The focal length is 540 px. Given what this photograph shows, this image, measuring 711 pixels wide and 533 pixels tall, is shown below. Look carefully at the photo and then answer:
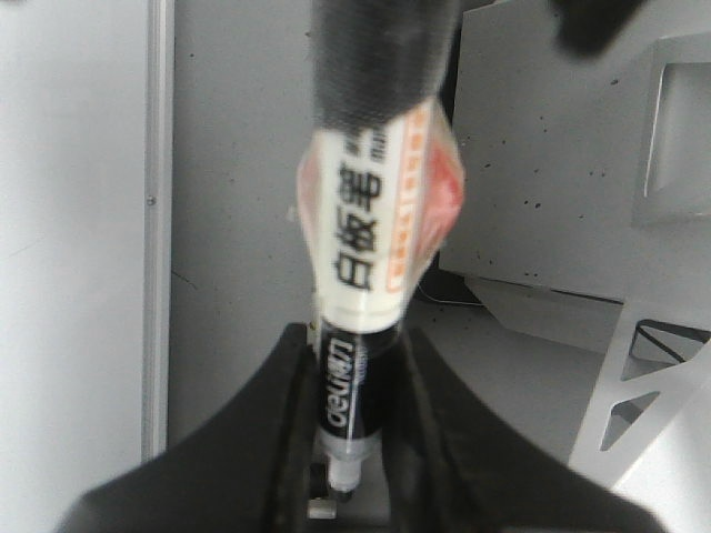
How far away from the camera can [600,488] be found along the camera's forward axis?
0.066 m

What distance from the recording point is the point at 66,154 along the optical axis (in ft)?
0.913

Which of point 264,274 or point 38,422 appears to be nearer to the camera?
point 38,422

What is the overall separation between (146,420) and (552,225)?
442 millimetres

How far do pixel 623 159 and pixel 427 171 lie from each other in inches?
18.73

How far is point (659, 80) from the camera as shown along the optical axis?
1.523 ft

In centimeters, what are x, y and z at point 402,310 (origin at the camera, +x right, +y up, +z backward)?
(0.8, -1.2, -9.8)

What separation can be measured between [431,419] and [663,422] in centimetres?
32.2

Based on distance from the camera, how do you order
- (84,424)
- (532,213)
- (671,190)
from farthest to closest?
(532,213)
(671,190)
(84,424)

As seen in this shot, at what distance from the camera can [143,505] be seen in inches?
2.20

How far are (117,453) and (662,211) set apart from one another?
1.456 ft

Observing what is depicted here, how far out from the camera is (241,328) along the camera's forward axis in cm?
103.1

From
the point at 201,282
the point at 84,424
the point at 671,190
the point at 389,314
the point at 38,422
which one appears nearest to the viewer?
the point at 389,314

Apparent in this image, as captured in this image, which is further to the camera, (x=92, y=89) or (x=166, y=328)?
(x=166, y=328)

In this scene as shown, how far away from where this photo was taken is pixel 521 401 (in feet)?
3.305

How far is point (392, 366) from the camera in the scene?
0.337ft

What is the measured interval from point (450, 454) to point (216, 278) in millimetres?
985

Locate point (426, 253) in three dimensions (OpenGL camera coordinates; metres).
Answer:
(0.012, -0.002, -0.097)

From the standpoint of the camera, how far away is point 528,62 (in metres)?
0.648

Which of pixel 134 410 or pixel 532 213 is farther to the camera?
pixel 532 213

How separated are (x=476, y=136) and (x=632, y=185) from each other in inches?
12.03

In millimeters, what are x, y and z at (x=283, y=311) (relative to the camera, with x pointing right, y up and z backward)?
(-137, -132, -1030)

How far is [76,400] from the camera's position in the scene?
297 millimetres
